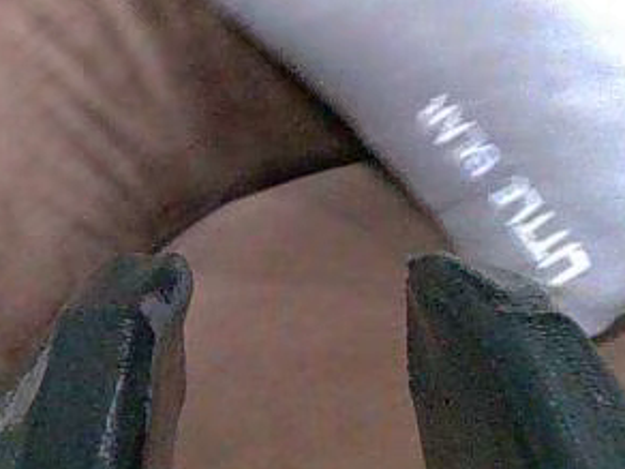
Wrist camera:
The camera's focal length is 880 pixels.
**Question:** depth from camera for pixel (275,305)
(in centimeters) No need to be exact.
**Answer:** I'd say 64 cm.

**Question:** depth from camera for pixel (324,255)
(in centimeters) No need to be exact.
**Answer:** I'd say 68 cm.

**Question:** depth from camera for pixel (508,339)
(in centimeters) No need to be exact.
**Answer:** I'd say 8 cm.

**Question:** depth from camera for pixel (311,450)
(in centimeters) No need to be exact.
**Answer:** I'd say 53 cm.

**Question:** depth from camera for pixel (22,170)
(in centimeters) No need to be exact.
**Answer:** I'd say 61 cm.

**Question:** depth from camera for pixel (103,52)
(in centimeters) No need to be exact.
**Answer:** I'd say 67 cm.

